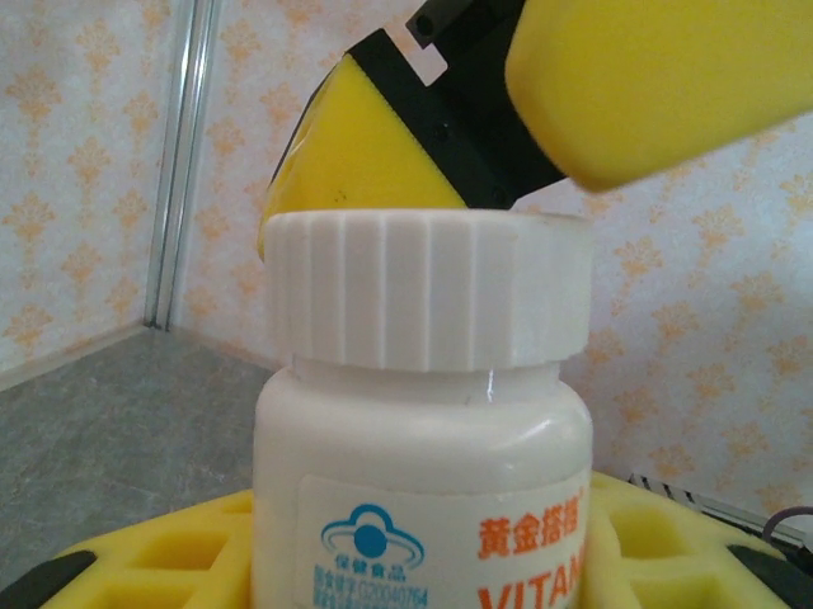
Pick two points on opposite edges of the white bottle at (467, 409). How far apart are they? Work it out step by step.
Real size ~ 3.7 cm
Edge pixels: (257, 409), (586, 409)
Size in the image = 586 - 257 = 329 px
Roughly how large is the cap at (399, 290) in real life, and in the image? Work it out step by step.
Real size ~ 3.5 cm
Edge pixels: (269, 290), (590, 290)
Size in the image = 590 - 269 = 321 px
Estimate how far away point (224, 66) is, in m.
0.657
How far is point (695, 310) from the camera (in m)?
0.614
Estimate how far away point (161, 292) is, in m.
0.741
